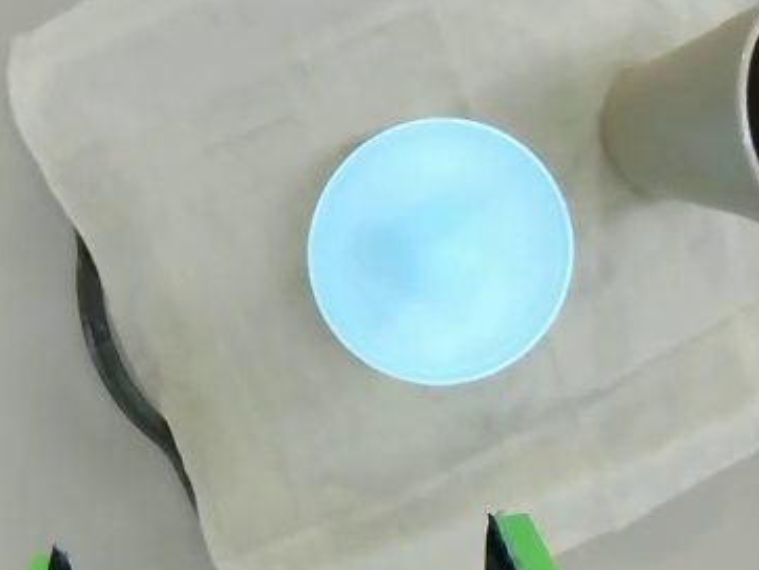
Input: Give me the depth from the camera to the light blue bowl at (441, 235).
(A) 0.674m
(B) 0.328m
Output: (B) 0.328m
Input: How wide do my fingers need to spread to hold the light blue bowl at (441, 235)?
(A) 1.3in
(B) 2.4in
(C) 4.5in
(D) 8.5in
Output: (C) 4.5in
